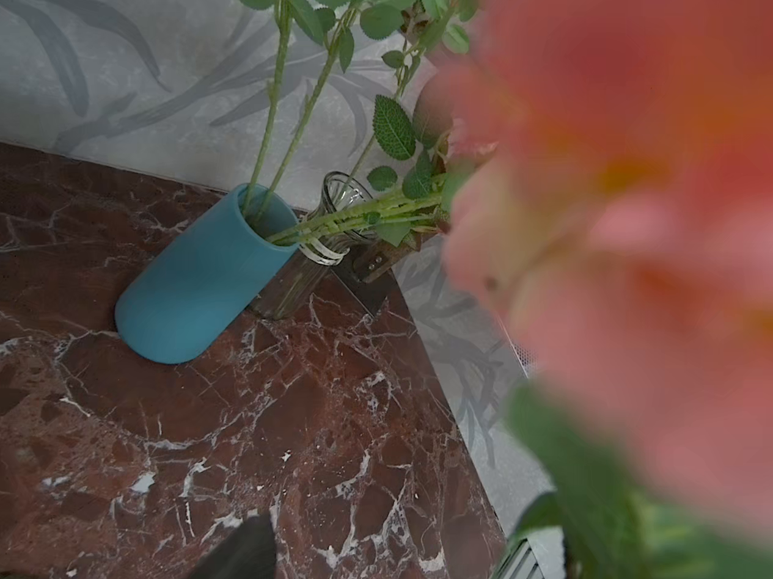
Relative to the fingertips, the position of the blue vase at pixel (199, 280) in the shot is higher.
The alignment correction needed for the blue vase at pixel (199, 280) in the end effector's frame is 23.4 centimeters to the left and 7.0 centimeters down.
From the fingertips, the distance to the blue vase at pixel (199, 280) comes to 38.1 centimeters.
